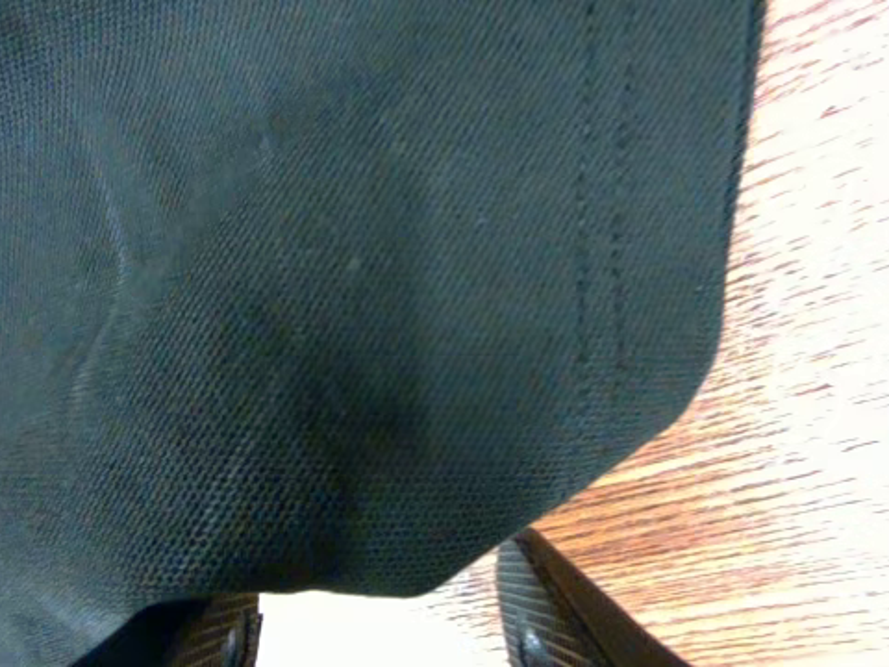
how far the dark fabric at <263, 260> from gripper fingers
A rough figure will do.
Approx. 5 cm.

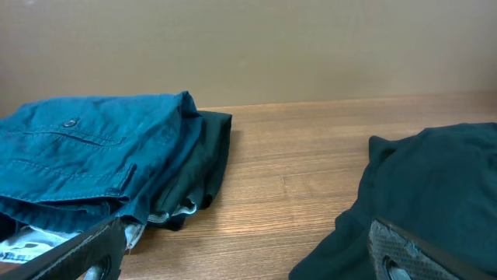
how far the dark fabric at <187, 194> from gripper fingers
A rough figure will do.
Approx. 20 cm.

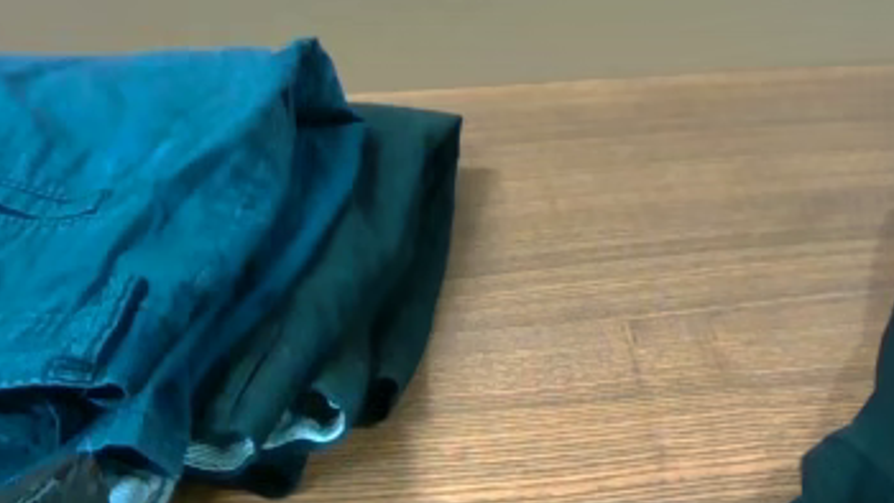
how far the dark fabric at <315, 379> from gripper fingers
A rough figure will do.
Approx. 20 cm.

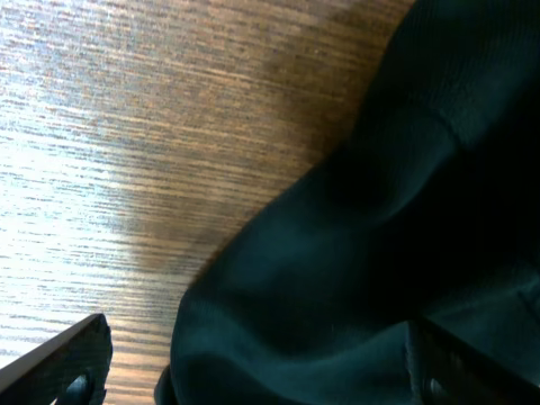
how far the black garment at <448, 225> from gripper fingers
A rough figure will do.
Approx. 6 cm.

